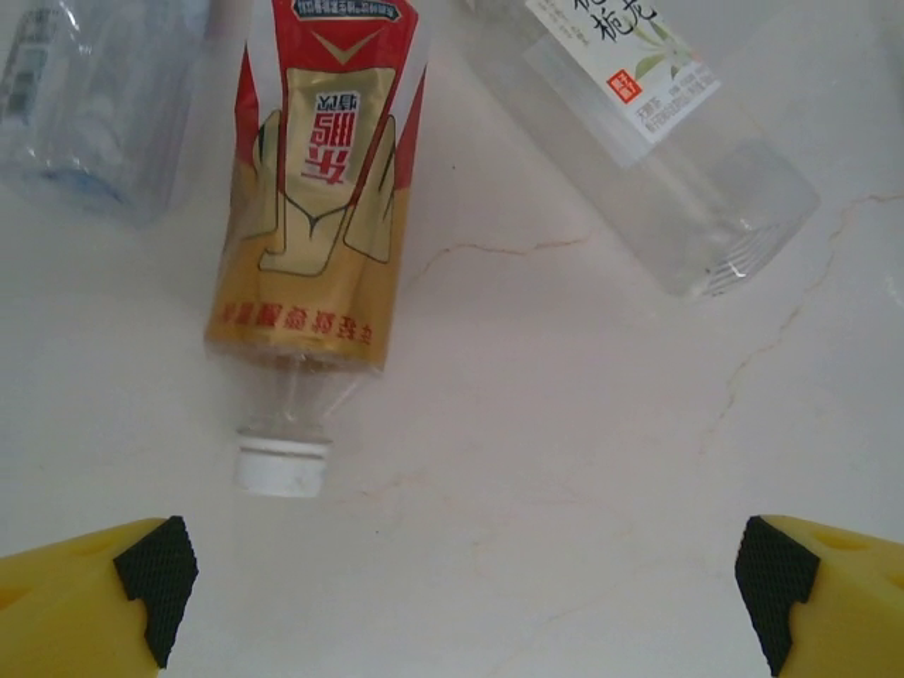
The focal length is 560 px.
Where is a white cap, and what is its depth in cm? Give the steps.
Location: (274, 466)
Edge pixels: (238, 463), (324, 471)
Size in pixels = √((324 − 238)² + (471 − 463)²) = 86 px
Physical size ≈ 2.8 cm
Depth = focal length × physical size / size in pixels = 560 × 2.8 / 86 = 18.2 cm
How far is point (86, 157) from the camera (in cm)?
18.5
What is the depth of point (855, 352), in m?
0.292
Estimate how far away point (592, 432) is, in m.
0.252
